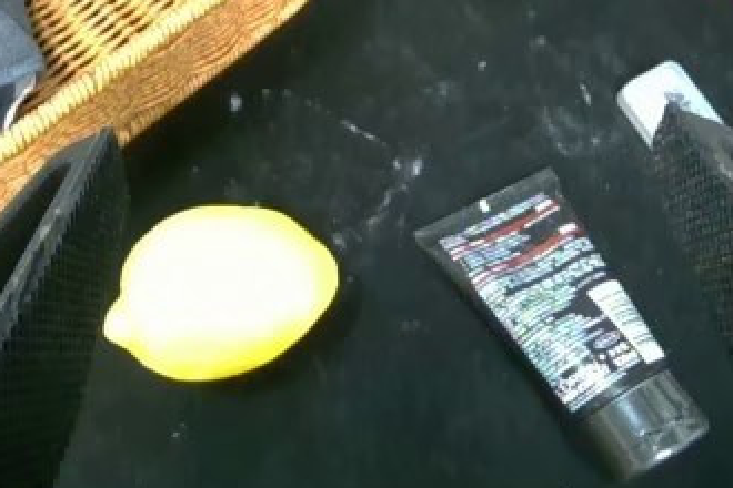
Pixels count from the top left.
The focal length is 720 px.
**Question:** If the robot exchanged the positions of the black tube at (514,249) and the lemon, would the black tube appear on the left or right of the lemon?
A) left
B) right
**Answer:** A) left

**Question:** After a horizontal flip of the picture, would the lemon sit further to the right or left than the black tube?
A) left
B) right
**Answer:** B) right

